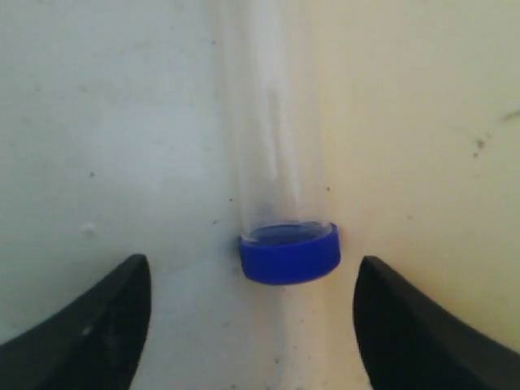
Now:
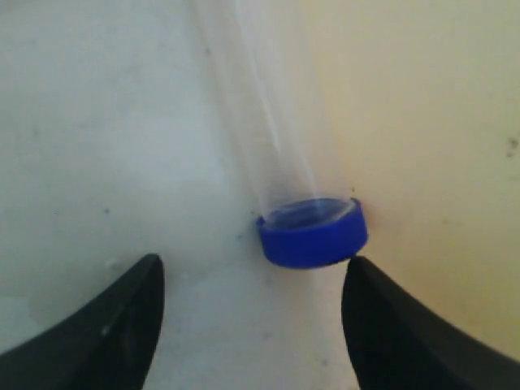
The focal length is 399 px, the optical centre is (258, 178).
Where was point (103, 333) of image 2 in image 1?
on the gripper
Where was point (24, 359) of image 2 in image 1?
on the gripper
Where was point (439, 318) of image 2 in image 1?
on the gripper
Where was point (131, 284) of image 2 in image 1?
on the gripper
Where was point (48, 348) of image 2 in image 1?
on the gripper
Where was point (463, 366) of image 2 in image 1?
on the gripper
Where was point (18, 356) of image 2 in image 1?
on the gripper
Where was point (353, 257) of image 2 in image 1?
on the gripper
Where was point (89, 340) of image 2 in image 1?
on the gripper
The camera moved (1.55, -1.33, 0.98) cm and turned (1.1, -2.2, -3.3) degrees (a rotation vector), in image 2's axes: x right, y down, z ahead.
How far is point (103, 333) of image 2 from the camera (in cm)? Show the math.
Match in image 1: it moves with the camera, so can't triangulate
Estimated depth: about 7.5 cm
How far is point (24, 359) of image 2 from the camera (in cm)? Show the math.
Match in image 1: it moves with the camera, so can't triangulate
Estimated depth: about 6.5 cm
